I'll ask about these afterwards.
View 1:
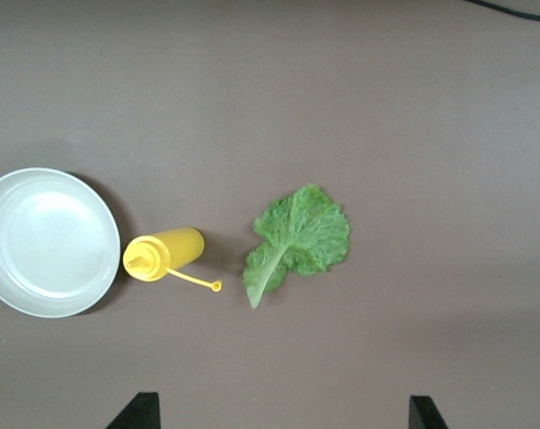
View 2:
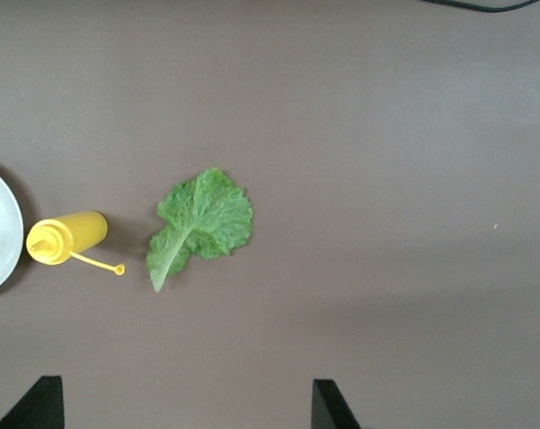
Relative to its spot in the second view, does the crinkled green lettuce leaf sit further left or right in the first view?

right

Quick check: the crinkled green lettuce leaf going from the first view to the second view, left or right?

left

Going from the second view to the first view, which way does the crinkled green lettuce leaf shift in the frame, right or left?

right

